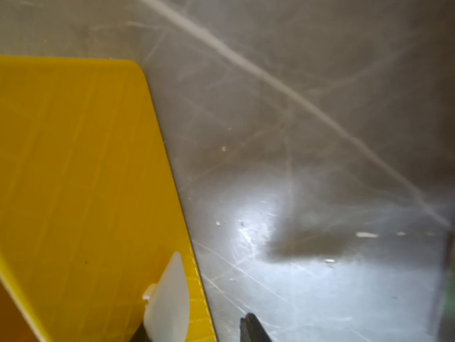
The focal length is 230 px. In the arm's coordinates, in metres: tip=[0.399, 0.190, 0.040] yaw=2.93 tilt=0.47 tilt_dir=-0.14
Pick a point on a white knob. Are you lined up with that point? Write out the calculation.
White knob: pixel (167, 307)
Spot straight below the gripper: (223, 270)
Error right in the image ≈ -0.011 m
Error up in the image ≈ 0.006 m, after correcting for the viewing angle (in raw pixels, the point is below the landing spot)
Image right, in the arm's axes = (cos(yaw), sin(yaw)) = (cos(2.93), sin(2.93)) = (-0.978, 0.210)
Image up, in the arm's axes = (-sin(yaw), cos(yaw)) = (-0.210, -0.978)
Move = error right × image right + error up × image up = -0.011 × (-0.978, 0.210) + 0.006 × (-0.210, -0.978) = (0.009, -0.008) m
Goal = tip + move = (0.399, 0.190) + (0.009, -0.008) = (0.408, 0.182) m
Distance to move = √(0.009² + (-0.008)²) = 0.012 m
Lined up (within 0.02 m)? 0.012 < 0.02, so yes
